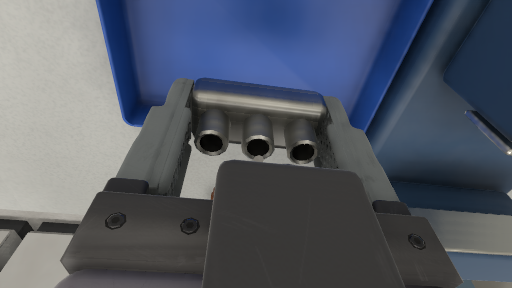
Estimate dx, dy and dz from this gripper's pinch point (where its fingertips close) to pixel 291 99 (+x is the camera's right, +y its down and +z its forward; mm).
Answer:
(18, -2, -22)

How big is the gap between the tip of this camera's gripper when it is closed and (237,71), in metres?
0.08

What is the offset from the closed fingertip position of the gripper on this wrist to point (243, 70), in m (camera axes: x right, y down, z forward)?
(-0.011, -0.040, 0.067)

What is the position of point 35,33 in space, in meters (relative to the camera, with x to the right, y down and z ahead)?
(-0.168, -0.084, 0.205)

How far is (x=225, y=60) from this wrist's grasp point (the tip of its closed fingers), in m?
0.08

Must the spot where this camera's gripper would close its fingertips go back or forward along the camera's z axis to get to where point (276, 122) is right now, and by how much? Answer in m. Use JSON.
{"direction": "back", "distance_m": 0.018}

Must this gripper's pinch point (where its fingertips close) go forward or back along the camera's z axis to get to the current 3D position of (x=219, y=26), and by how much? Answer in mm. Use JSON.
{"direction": "forward", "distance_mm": 43}

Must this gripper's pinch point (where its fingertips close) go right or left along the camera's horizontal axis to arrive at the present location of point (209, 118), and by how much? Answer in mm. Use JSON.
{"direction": "left", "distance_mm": 22}

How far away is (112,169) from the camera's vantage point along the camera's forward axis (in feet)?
0.99

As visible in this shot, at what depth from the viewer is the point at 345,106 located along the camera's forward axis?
9.75 inches

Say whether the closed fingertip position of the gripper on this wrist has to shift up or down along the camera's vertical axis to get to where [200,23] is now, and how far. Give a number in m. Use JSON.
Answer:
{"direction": "up", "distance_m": 0.068}

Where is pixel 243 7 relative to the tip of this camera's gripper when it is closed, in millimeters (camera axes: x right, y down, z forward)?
(-9, -76, 35)

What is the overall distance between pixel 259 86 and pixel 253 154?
3.6cm

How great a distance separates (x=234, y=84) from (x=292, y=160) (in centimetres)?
4.8

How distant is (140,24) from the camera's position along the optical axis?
19.9cm

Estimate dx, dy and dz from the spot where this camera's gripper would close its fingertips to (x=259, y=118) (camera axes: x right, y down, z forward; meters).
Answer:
(0.001, 0.008, -0.025)

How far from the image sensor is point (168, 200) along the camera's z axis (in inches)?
2.84

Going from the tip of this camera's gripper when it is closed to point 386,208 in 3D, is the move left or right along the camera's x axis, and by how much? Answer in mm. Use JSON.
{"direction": "right", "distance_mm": 44}

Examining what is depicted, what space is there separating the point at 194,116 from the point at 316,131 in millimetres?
64

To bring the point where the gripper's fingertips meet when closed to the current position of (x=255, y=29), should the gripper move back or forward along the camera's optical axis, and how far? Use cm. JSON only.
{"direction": "forward", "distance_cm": 4.5}
